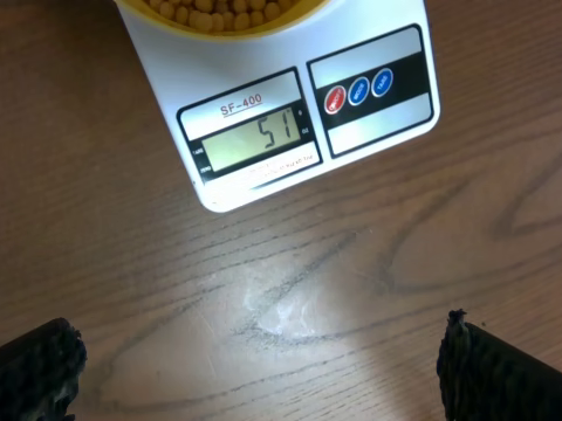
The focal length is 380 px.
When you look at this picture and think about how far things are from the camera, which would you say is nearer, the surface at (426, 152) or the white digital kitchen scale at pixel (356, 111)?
the white digital kitchen scale at pixel (356, 111)
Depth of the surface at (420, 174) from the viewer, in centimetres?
25 centimetres
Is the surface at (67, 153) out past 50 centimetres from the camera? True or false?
false
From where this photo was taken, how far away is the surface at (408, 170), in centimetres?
25 centimetres
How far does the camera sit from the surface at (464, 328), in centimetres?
9 centimetres
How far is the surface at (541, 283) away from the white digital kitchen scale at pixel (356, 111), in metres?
0.20 metres
